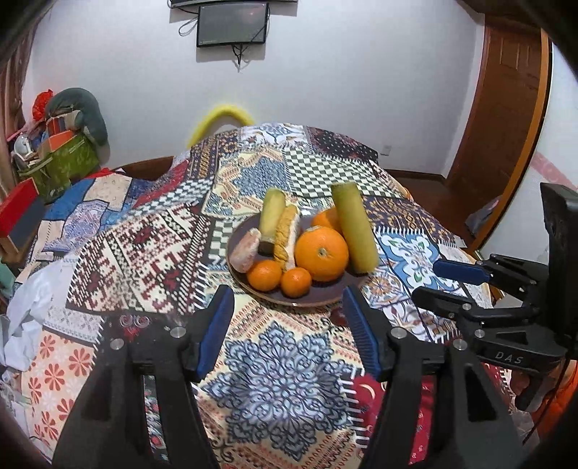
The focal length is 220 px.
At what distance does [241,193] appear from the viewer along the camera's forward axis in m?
0.425

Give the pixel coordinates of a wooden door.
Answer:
(506, 126)

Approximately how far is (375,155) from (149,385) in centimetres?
79.0

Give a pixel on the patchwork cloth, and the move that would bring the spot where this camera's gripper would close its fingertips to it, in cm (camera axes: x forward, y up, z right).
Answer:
(144, 260), offset (11.9, -0.2, -19.4)

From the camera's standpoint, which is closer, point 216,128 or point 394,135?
point 216,128

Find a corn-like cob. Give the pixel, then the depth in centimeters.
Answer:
(285, 235), 25.9 centimeters

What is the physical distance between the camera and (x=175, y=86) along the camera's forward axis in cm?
100.2

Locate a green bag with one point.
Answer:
[61,158]

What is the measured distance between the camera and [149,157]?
1264 mm

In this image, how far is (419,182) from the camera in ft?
6.118

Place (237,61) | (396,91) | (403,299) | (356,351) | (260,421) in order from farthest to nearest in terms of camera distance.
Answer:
1. (396,91)
2. (237,61)
3. (403,299)
4. (356,351)
5. (260,421)

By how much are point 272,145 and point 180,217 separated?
1.061ft

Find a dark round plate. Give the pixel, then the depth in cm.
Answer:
(318,301), 22.2 cm

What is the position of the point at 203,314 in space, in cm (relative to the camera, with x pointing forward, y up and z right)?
(8.8, -3.6, -3.8)

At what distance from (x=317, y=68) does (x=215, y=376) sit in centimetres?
153.1

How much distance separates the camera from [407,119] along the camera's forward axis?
1453 millimetres

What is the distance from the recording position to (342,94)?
4.152ft

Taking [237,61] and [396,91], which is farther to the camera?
[396,91]

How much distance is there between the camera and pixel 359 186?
0.460 meters

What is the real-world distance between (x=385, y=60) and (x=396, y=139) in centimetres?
67.9

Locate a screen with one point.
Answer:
(233, 23)

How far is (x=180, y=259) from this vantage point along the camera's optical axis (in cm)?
26.5

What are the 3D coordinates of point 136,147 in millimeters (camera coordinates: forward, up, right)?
(1183, 592, -1065)
